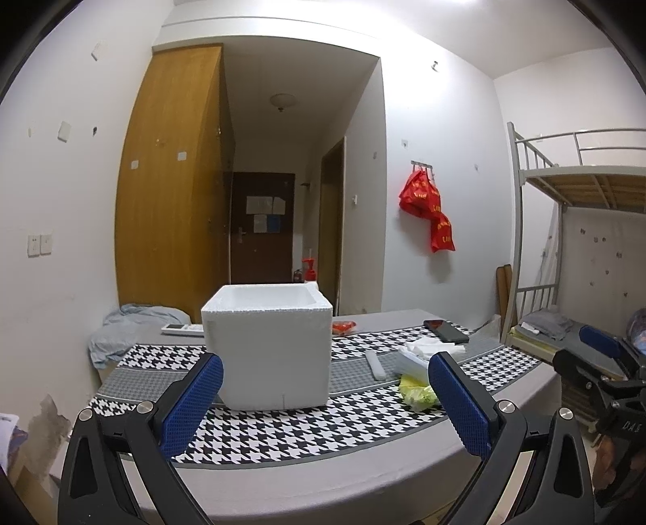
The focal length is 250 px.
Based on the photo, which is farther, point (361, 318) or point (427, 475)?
point (361, 318)

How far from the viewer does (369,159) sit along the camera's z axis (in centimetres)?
176.4

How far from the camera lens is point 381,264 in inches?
66.02

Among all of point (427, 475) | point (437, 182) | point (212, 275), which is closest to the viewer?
point (427, 475)

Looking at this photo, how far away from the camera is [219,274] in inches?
108.65

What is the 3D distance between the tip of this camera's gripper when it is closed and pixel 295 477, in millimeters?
195

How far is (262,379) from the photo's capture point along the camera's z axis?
0.31m

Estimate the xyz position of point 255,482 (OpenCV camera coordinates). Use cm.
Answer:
(-7.4, 21.3, 19.2)

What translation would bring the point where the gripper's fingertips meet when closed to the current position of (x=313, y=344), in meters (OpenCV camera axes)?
(-0.014, 0.048, 0.188)

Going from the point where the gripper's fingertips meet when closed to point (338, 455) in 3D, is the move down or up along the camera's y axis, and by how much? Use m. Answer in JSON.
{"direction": "down", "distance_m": 0.172}

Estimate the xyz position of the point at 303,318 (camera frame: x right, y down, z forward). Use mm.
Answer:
(-27, 46, 309)

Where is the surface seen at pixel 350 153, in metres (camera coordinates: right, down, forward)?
(0.241, -1.194, 2.094)

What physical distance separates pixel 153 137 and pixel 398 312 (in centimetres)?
177.9

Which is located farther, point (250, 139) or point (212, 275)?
point (250, 139)

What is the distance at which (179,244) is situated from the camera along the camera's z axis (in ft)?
4.43

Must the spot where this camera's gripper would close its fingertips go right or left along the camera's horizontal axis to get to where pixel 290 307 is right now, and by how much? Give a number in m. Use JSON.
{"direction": "left", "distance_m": 0.043}

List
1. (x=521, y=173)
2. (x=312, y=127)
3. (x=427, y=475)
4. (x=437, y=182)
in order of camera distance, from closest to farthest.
(x=427, y=475), (x=521, y=173), (x=437, y=182), (x=312, y=127)

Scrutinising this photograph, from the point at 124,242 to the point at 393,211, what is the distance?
183.4 cm

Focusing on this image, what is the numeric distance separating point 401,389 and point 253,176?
4.04 meters

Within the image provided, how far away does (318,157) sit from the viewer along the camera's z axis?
313.6 centimetres

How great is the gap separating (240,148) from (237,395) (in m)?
4.19

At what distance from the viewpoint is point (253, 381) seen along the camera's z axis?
310 mm

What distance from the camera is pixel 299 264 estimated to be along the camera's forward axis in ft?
13.62

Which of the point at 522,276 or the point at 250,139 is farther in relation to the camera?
the point at 250,139

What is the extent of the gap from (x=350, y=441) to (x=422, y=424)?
10.8 centimetres

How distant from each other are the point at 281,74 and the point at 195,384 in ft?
8.46

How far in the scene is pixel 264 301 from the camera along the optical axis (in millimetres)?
448
